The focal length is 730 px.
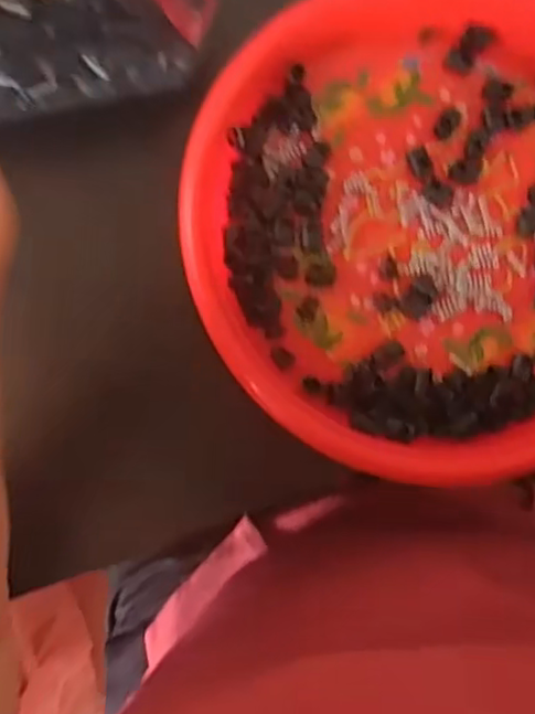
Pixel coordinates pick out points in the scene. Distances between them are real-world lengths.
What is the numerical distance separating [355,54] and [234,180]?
9.1cm

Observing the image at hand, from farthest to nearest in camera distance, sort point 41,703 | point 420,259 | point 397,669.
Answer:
point 41,703 > point 420,259 > point 397,669

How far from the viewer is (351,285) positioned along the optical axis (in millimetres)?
355

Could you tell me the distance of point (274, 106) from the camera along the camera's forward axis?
0.355m

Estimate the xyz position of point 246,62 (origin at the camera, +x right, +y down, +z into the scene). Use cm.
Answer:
(-0.9, -14.0, 33.7)

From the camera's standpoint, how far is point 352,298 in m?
0.355

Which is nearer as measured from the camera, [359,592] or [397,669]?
[397,669]

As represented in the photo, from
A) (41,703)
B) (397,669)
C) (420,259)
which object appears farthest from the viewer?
(41,703)

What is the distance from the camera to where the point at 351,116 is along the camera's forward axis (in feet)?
1.177

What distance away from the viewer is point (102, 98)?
0.349 metres

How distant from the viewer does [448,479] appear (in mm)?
336

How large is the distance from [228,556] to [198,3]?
329 millimetres

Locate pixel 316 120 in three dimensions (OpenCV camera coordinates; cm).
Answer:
(2.5, -11.9, 35.7)

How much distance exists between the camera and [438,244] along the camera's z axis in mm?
353

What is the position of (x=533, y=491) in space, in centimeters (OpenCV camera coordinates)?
(17.2, 8.4, 46.5)

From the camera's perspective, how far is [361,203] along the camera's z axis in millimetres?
356

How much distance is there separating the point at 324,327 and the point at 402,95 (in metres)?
0.127

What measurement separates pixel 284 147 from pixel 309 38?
0.055 metres

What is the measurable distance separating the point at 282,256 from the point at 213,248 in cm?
3.5

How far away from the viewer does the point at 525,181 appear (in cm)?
36.0

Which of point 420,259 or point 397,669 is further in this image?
point 420,259

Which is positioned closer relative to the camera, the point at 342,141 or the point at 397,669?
the point at 397,669

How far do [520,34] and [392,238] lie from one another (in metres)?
0.126
